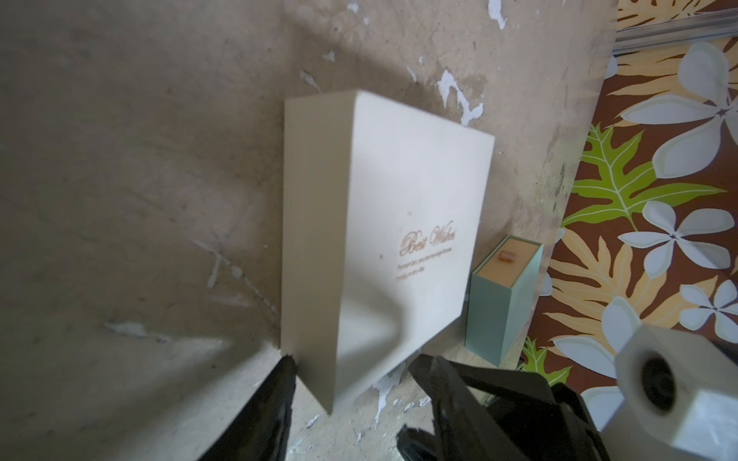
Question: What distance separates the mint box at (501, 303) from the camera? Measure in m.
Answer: 0.230

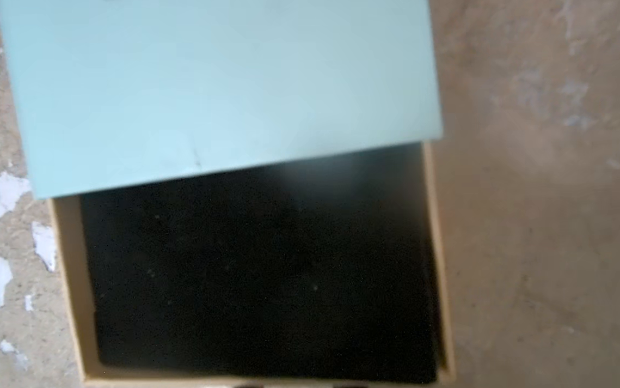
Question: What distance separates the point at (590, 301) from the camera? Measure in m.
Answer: 0.103

